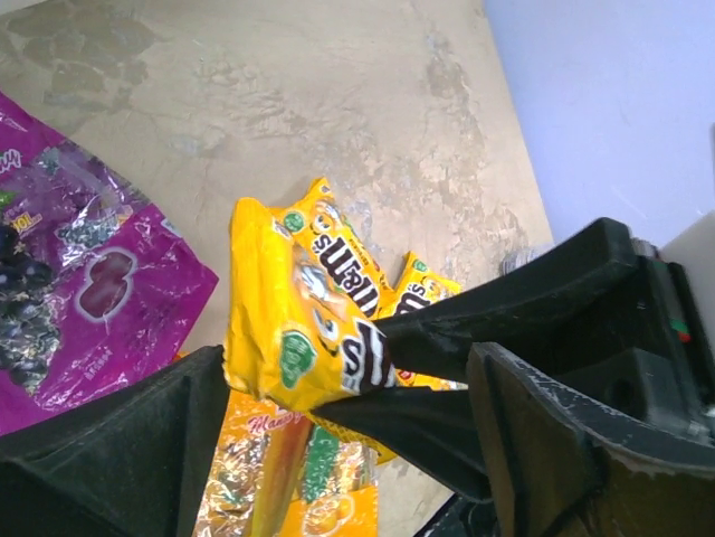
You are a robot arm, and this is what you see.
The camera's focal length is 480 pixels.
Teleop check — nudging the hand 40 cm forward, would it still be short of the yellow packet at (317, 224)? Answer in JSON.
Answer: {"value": false}
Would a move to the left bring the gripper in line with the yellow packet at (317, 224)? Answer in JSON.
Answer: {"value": true}
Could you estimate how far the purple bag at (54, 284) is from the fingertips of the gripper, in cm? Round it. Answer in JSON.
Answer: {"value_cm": 16}
